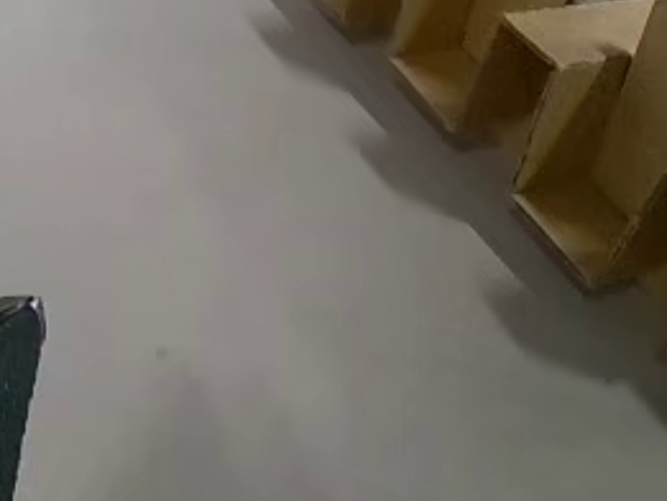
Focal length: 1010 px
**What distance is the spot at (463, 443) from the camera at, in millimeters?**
150 millimeters

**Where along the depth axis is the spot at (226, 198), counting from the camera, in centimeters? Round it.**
18 centimeters

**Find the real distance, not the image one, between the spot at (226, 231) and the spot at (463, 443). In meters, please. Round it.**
0.05 meters

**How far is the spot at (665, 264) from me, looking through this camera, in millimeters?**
182 millimeters

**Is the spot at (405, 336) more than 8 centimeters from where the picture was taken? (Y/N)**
Y

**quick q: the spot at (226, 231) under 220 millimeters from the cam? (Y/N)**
Y

